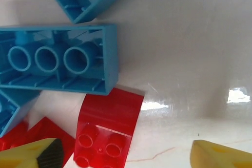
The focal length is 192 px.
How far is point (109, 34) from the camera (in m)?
0.089
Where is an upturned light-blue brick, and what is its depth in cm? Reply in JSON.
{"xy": [51, 61], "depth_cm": 9.9}
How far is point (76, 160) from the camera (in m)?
0.112
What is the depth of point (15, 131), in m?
0.132
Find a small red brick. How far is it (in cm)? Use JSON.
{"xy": [107, 134], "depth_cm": 10.3}
